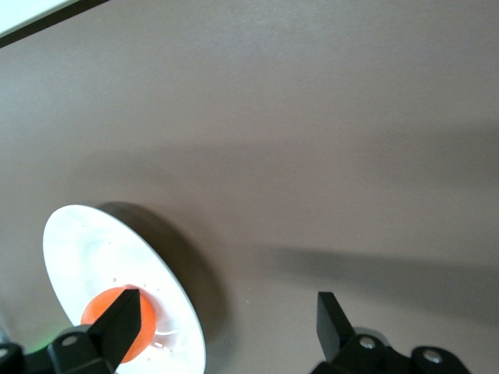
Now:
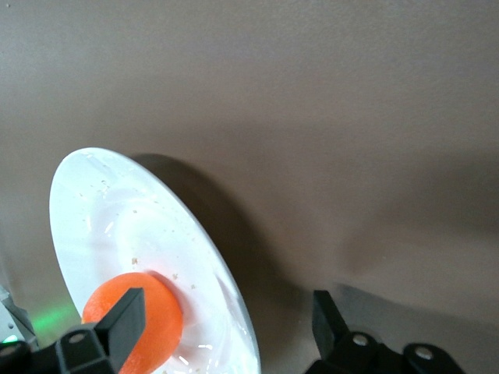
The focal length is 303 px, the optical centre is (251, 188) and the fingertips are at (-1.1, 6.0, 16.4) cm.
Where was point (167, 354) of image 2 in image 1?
[145, 343]
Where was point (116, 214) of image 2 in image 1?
[96, 247]
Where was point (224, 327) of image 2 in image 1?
[184, 315]
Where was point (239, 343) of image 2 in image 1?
[194, 324]
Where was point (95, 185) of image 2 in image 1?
[77, 229]
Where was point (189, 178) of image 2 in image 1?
[142, 215]
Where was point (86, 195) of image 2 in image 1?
[71, 237]
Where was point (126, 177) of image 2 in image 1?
[98, 221]
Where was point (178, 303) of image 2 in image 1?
[150, 304]
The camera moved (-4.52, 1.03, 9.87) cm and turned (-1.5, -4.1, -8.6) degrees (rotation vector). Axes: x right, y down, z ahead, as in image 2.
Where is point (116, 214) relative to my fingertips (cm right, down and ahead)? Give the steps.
Match in image 1: (96, 247)
Lens distortion: small
Corrected for the turn = (96, 247) rotated by (1.5, 4.1, 8.6) degrees = (117, 216)
Parallax in y = 216 - 214 = 2 px, too small to triangulate
Depth by eye: about 22.6 cm
Right of the camera = (x - centre x) * depth / focal length = (116 - 251) * 22.6 / 303 = -10.1 cm
Down from the camera = (y - centre y) * depth / focal length = (214 - 188) * 22.6 / 303 = 1.9 cm
From the fingertips = (right, down, depth) - fingertips = (-10.1, 1.9, 22.6) - (-1.1, 6.0, 16.4) = (-9.0, -4.1, 6.2) cm
Between the fingers? no
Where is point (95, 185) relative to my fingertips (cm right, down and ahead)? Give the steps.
Match in image 1: (77, 229)
Lens distortion: small
Corrected for the turn = (77, 229) rotated by (1.5, 4.1, 8.6) degrees = (102, 196)
Parallax in y = 196 - 185 = 11 px
Pixels from centre = 196 - 188 = 8 px
Depth = (focal length * move down - pixels from centre * move ahead) / parallax = (303 * 1.03 - 8 * 9.87) / 11 = (312.09 - 78.96) / 11 = 233.13 / 11 = 21.2 cm
Right of the camera = (x - centre x) * depth / focal length = (95 - 251) * 21.2 / 303 = -10.9 cm
Down from the camera = (y - centre y) * depth / focal length = (185 - 188) * 21.2 / 303 = -0.2 cm
From the fingertips = (right, down, depth) - fingertips = (-10.9, -0.2, 21.2) - (-1.1, 6.0, 16.4) = (-9.8, -6.2, 4.8) cm
Between the fingers? no
